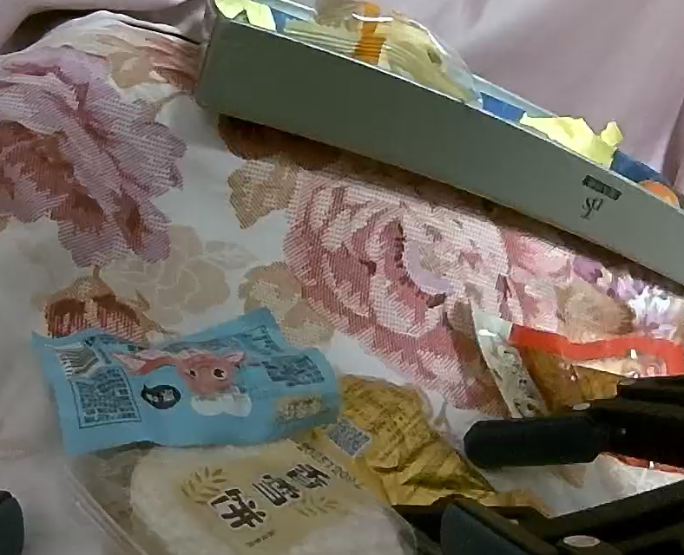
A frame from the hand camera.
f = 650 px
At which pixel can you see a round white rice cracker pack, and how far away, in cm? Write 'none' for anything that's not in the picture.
(269,531), 14.3 centimetres

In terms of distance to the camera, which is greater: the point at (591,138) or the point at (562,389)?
the point at (591,138)

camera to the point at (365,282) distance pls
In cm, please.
27.9 centimetres

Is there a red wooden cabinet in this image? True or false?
false

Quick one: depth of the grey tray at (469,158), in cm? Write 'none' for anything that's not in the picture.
26.2 centimetres

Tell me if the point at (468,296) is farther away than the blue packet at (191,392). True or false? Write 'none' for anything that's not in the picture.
true

